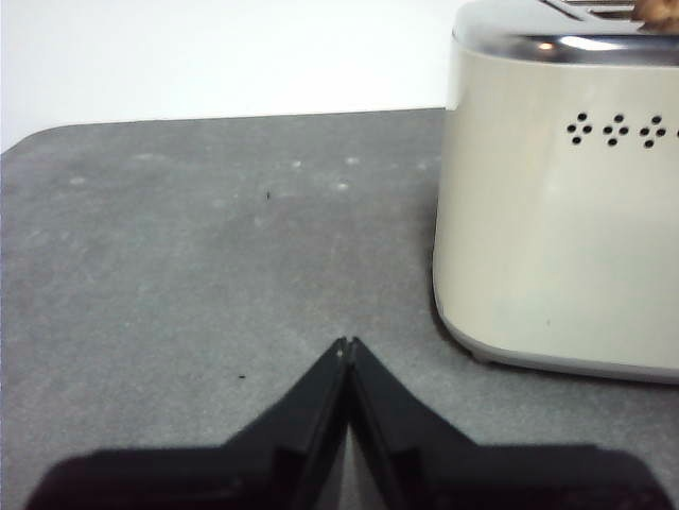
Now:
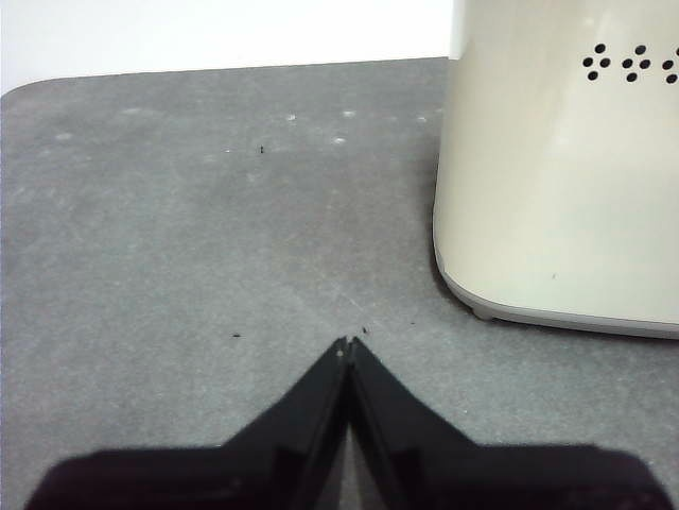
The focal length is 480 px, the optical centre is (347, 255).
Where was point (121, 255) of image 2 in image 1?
[131, 297]
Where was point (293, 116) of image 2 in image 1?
[299, 162]
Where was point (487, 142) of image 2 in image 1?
[482, 196]
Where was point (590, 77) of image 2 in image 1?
[574, 140]
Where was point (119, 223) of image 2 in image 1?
[130, 265]
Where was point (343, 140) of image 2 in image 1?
[346, 186]
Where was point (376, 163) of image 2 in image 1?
[378, 208]
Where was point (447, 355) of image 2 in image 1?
[447, 398]
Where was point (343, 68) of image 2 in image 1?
[346, 117]
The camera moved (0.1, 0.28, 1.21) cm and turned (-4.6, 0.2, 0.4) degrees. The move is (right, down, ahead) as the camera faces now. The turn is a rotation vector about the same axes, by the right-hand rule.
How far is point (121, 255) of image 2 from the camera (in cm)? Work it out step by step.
Same point in image 1: (131, 297)
Lens distortion: small
Corrected for the turn = (131, 297) rotated by (4.6, -0.2, -0.4) degrees = (130, 260)
Shift in x = 130 - 121 = 9 px, too small to triangulate
Estimated depth: about 33.5 cm
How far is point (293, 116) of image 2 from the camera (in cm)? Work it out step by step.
Same point in image 1: (299, 162)
Lens distortion: small
Corrected for the turn = (299, 162) rotated by (4.6, -0.2, -0.4) degrees = (296, 122)
Shift in y = 122 - 116 = 6 px, too small to triangulate
Estimated depth: about 52.8 cm
